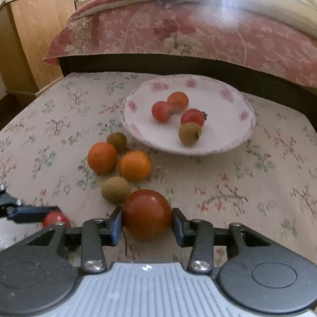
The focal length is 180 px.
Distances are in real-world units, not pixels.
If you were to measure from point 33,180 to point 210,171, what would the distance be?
22.9 centimetres

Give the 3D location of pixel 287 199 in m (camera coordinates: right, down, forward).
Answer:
(0.151, 0.043, 0.168)

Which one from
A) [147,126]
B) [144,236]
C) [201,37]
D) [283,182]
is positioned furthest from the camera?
[201,37]

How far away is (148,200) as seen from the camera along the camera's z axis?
0.126 metres

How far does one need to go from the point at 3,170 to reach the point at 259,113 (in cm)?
43.3

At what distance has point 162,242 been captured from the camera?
0.505ft

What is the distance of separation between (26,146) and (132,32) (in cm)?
30.4

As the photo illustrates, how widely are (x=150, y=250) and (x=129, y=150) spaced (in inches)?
5.00

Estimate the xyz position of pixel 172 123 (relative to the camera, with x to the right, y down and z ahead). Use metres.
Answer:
(0.020, -0.048, 0.248)

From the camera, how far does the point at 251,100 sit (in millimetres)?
290

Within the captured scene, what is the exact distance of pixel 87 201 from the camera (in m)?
0.184

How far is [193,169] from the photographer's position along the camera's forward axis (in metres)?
0.206

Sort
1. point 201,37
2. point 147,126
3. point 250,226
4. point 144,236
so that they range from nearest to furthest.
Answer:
point 144,236 → point 250,226 → point 147,126 → point 201,37

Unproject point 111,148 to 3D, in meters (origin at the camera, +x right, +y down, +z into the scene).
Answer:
(-0.052, -0.011, 0.196)

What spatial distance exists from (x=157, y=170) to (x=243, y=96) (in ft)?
0.558

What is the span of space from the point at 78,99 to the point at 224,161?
29.0cm

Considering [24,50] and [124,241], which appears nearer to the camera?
[124,241]

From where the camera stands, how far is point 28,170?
0.704ft

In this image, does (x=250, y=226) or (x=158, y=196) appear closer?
(x=158, y=196)

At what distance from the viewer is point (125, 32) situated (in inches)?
12.53

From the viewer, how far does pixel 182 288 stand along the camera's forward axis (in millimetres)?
45

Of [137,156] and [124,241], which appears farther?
[137,156]

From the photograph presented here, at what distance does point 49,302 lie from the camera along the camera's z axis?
0.102 feet
